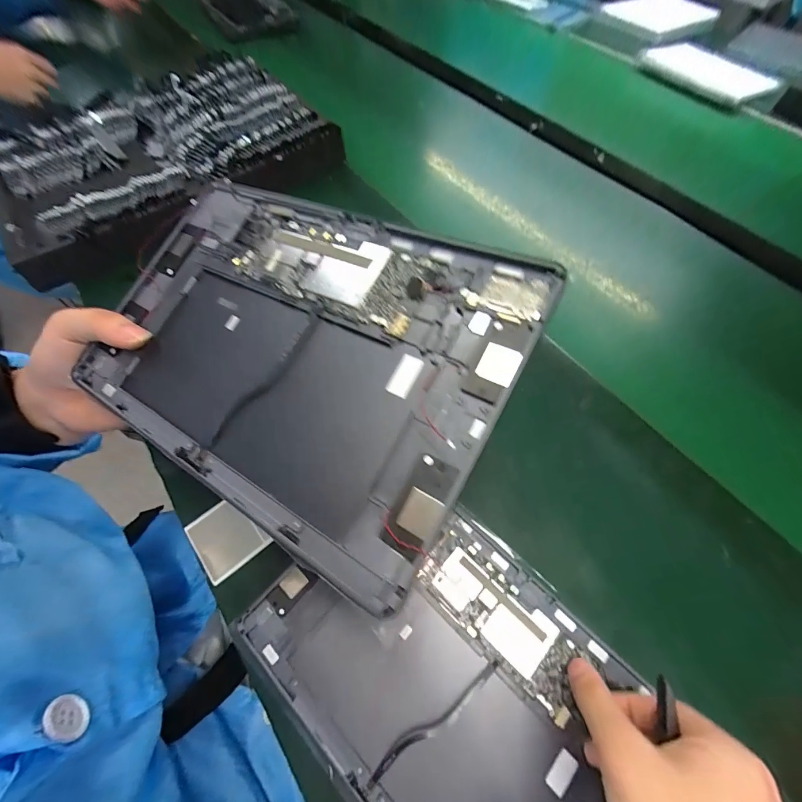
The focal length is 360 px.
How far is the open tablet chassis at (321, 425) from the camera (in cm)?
20.0
